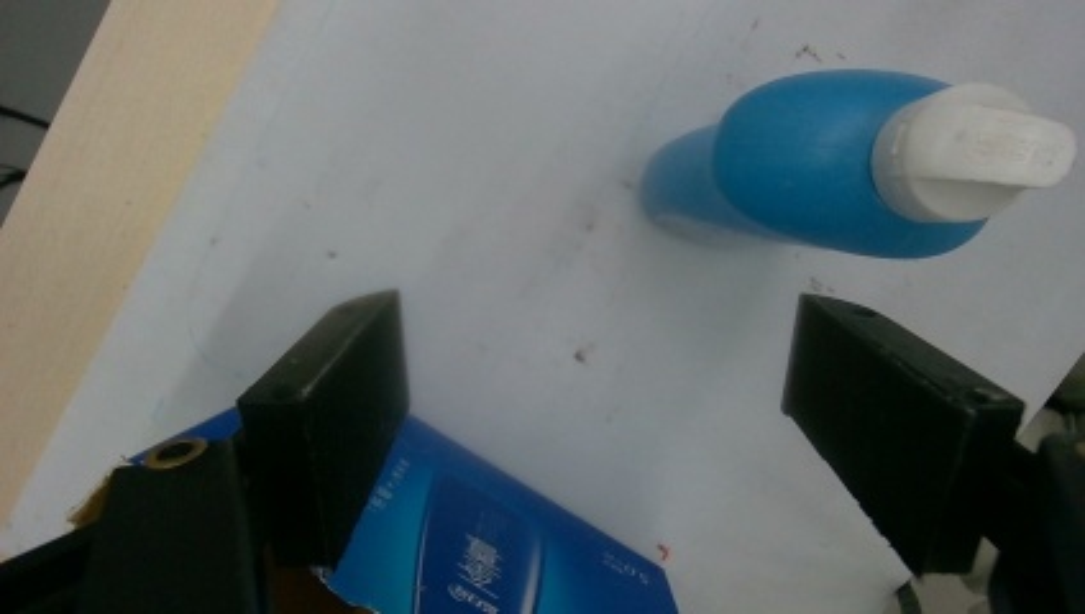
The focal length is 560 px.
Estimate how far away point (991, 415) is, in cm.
6.5
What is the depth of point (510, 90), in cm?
30.9
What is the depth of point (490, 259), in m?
0.322
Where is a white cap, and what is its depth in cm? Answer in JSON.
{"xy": [966, 149], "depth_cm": 12.5}
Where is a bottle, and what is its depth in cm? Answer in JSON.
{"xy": [863, 162], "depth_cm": 14.7}
